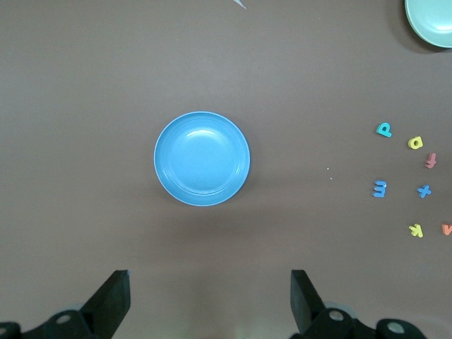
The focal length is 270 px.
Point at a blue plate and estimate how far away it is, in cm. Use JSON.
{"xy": [201, 153], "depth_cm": 58.0}
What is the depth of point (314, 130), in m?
0.581
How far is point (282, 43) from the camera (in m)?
0.545
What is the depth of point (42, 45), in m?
0.536
